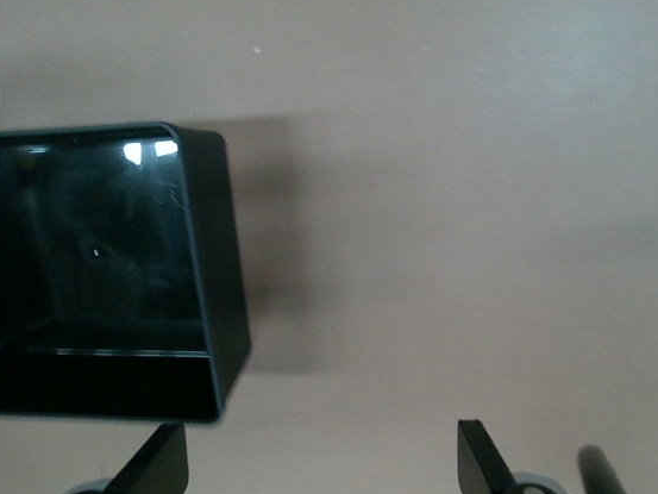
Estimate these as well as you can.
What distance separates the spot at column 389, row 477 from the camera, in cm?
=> 49.6 cm
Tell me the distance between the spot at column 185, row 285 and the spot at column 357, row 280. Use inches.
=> 6.4 in
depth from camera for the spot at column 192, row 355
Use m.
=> 0.448 m
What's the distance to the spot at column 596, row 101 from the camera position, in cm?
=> 35.9 cm
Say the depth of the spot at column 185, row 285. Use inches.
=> 17.4 in
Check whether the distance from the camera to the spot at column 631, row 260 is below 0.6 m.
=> yes
